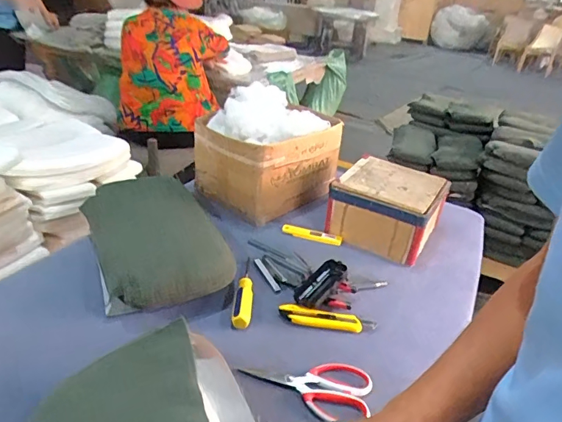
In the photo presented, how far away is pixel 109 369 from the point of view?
1.724ft

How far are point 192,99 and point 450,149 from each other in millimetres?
1319

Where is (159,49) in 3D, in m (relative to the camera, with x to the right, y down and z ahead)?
(-0.519, -0.689, 1.886)

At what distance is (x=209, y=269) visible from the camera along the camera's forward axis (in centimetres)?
77.0

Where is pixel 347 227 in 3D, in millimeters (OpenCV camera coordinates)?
(146, 37, 965)

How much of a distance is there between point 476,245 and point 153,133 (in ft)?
4.933

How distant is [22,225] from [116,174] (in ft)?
1.257

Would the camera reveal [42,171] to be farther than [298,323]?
Yes

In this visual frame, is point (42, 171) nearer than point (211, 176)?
No

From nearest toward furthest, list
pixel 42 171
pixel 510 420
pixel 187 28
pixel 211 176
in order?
1. pixel 510 420
2. pixel 211 176
3. pixel 42 171
4. pixel 187 28

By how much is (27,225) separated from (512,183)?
1969mm

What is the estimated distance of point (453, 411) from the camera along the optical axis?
35.6 centimetres

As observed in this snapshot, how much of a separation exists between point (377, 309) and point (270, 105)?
538 millimetres

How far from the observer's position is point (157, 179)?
3.724 ft

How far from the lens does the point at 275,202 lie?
40.13 inches

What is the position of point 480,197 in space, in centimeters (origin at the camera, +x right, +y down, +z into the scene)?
(92.8, -6.4, 205.8)

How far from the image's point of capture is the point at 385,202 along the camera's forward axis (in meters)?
0.906

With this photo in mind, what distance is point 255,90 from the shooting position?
1.067 meters

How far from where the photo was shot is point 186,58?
6.289ft

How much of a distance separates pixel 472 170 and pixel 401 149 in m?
0.349

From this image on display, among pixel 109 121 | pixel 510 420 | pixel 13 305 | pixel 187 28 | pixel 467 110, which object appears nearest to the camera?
pixel 510 420

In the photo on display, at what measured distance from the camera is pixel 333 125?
1053 millimetres
